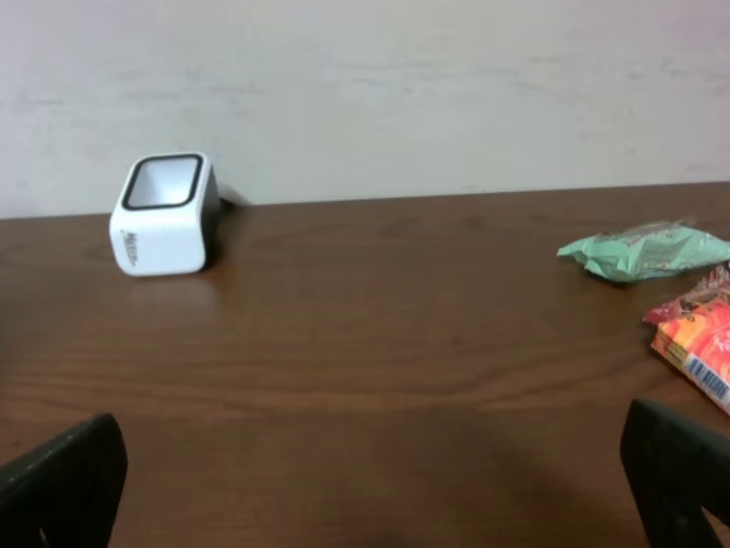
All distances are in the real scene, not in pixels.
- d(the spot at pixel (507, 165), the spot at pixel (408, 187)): 12.1 cm
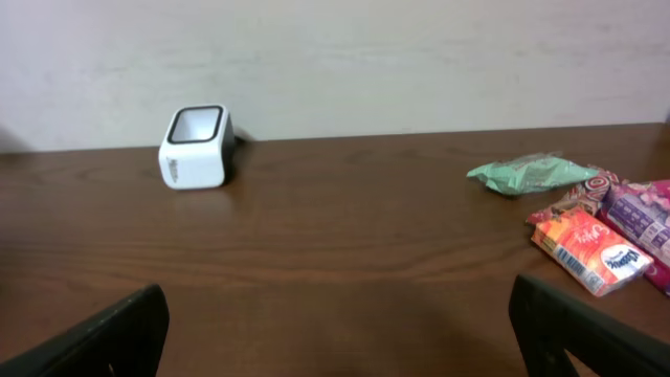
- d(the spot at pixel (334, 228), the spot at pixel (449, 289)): 14.1 cm
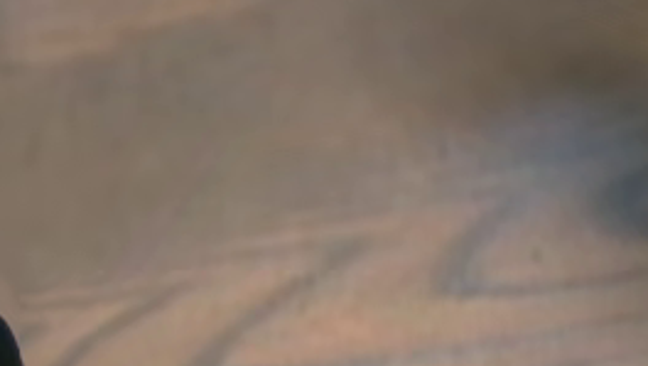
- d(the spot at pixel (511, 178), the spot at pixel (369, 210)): 8.1 cm
